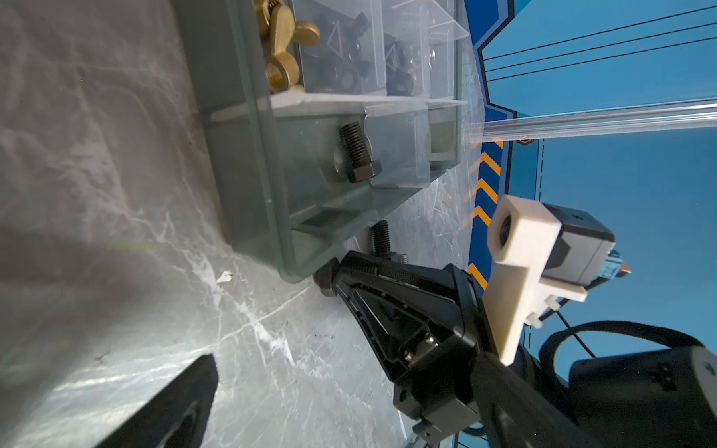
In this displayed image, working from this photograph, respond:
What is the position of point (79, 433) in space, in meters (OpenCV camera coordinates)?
(-0.100, 0.070, 0.093)

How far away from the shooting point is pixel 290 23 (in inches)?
5.21

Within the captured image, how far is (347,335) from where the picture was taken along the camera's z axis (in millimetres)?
242

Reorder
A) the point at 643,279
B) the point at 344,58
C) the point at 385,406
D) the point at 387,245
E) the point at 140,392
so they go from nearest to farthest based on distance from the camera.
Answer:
the point at 140,392 < the point at 344,58 < the point at 387,245 < the point at 385,406 < the point at 643,279

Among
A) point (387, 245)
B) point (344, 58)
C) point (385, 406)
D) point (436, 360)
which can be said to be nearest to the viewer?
point (344, 58)

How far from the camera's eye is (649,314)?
2.026 feet

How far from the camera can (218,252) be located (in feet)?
0.430

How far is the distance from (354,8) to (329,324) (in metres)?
0.199

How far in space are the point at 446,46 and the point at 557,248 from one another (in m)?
0.196

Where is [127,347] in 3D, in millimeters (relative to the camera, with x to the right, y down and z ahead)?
(-91, 45, 103)

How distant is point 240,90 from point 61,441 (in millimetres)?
128

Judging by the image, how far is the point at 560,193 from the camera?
2.414 feet

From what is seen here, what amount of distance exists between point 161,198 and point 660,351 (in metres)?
0.263

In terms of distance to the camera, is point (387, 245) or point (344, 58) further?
point (387, 245)

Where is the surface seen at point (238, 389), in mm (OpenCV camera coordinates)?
(-67, 86, 149)

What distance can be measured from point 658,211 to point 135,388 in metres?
0.936

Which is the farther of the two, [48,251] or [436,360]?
[436,360]

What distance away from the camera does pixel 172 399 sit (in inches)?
2.80

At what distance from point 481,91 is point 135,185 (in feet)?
2.646

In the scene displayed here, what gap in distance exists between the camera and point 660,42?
1.648 feet

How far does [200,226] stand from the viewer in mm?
122

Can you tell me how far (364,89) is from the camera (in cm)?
14.5

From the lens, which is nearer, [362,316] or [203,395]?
[203,395]
